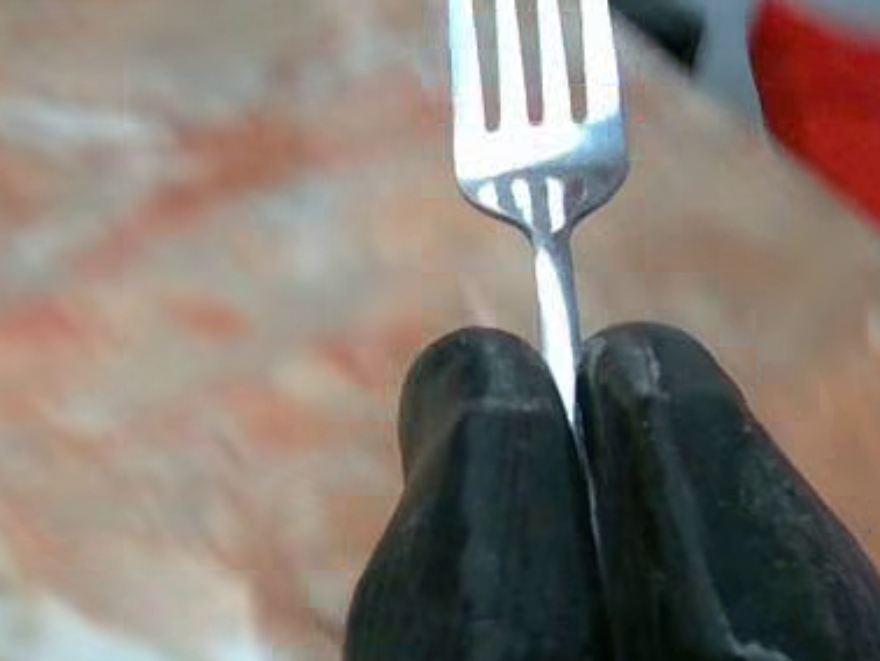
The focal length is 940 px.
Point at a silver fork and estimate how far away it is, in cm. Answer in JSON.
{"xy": [543, 173], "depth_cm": 12.0}
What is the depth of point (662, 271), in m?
0.348
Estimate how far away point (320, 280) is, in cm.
32.8
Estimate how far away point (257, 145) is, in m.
0.407
